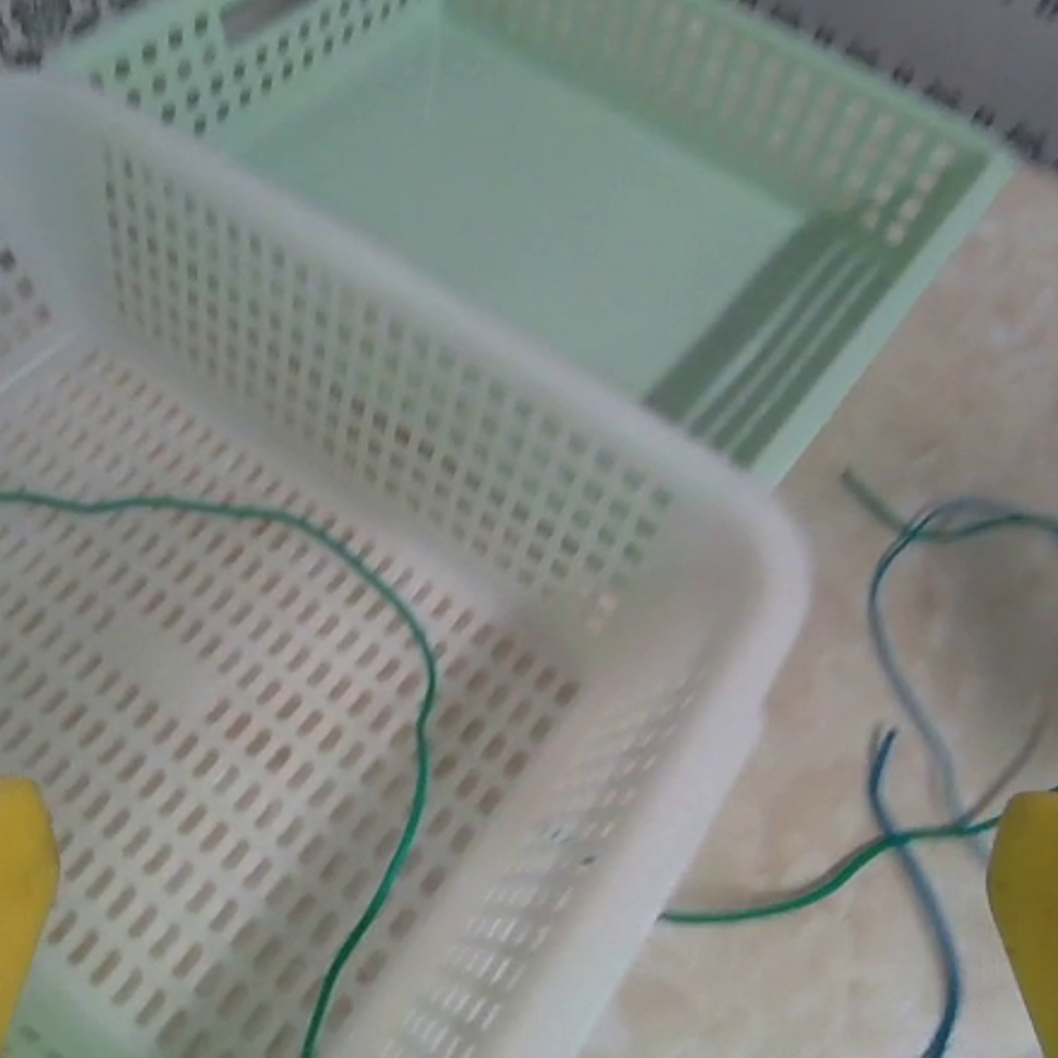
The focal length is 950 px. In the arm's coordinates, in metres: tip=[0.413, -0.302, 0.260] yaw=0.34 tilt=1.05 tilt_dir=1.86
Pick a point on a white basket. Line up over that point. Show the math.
White basket: pixel (27, 294)
Going straight down, the gripper lands at: (451, 1008)
Offset right in the image: about -0.186 m
Offset up in the image: about 0.257 m
Image right, in the arm's axes = (cos(yaw), sin(yaw)) = (cos(0.34), sin(0.34)) = (0.943, 0.333)
Image up, in the arm's axes = (-sin(yaw), cos(yaw)) = (-0.333, 0.943)
Move = offset right * image right + offset up * image up = -0.186 * (0.943, 0.333) + 0.257 * (-0.333, 0.943) = (-0.261, 0.180) m
Target = tip + move = (0.413, -0.302) + (-0.261, 0.180) = (0.152, -0.122) m
Length of the move = sqrt((-0.261)^2 + 0.180^2) = 0.317 m
Lined up to begin with (within 0.02 m)? 0.317 >= 0.02, so no
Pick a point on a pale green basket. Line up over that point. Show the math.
Pale green basket: pixel (688, 198)
Going straight down, the gripper lands at: (451, 1008)
Offset right in the image: about 0.106 m
Offset up in the image: about 0.377 m
Image right, in the arm's axes = (cos(yaw), sin(yaw)) = (cos(0.34), sin(0.34)) = (0.943, 0.333)
Image up, in the arm's axes = (-sin(yaw), cos(yaw)) = (-0.333, 0.943)
Move = offset right * image right + offset up * image up = 0.106 * (0.943, 0.333) + 0.377 * (-0.333, 0.943) = (-0.026, 0.391) m
Target = tip + move = (0.413, -0.302) + (-0.026, 0.391) = (0.387, 0.089) m
Length of the move = sqrt((-0.026)^2 + 0.391^2) = 0.392 m
Lined up to begin with (within 0.02 m)? 0.392 >= 0.02, so no
